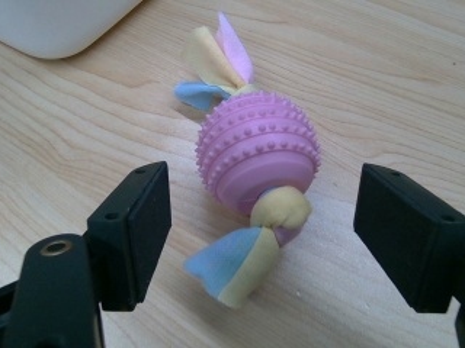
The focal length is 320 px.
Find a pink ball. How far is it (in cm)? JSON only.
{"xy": [257, 147], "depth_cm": 12.3}
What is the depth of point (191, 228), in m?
0.165
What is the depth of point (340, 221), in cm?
16.6
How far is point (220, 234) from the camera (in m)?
0.163
